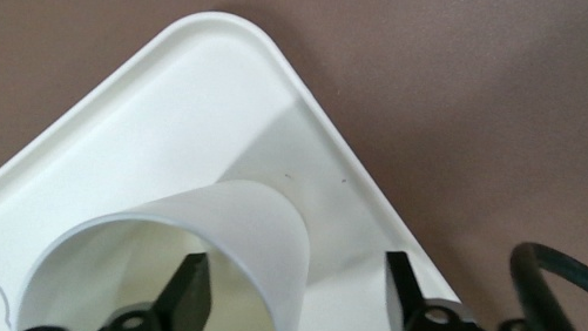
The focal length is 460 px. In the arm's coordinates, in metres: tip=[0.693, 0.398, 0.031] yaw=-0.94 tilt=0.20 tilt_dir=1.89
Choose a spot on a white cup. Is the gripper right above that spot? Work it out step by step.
White cup: at (115, 261)
Going straight down, the gripper lands at: (295, 270)
Error right in the picture ≈ -0.062 m
Error up in the picture ≈ 0.005 m
Picture right, in the arm's axes = (cos(yaw), sin(yaw)) = (cos(-0.94), sin(-0.94)) = (0.590, -0.808)
Picture up, in the arm's axes = (-sin(yaw), cos(yaw)) = (0.808, 0.590)
Move = error right * picture right + error up * picture up = -0.062 * (0.590, -0.808) + 0.005 * (0.808, 0.590) = (-0.033, 0.053) m
Target = tip + move = (0.693, 0.398) + (-0.033, 0.053) = (0.660, 0.451) m
Length of the move = sqrt((-0.033)^2 + 0.053^2) = 0.062 m
Lined up (within 0.02 m)? 0.062 >= 0.02, so no
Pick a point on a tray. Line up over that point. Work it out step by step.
Tray: at (209, 106)
Going straight down, the gripper lands at: (295, 270)
Error right in the picture ≈ -0.043 m
Error up in the picture ≈ 0.058 m
Picture right, in the arm's axes = (cos(yaw), sin(yaw)) = (cos(-0.94), sin(-0.94)) = (0.590, -0.808)
Picture up, in the arm's axes = (-sin(yaw), cos(yaw)) = (0.808, 0.590)
Move = error right * picture right + error up * picture up = -0.043 * (0.590, -0.808) + 0.058 * (0.808, 0.590) = (0.021, 0.069) m
Target = tip + move = (0.693, 0.398) + (0.021, 0.069) = (0.714, 0.467) m
Length of the move = sqrt(0.021^2 + 0.069^2) = 0.072 m
Lined up before the move (within 0.02 m)? 0.072 >= 0.02, so no
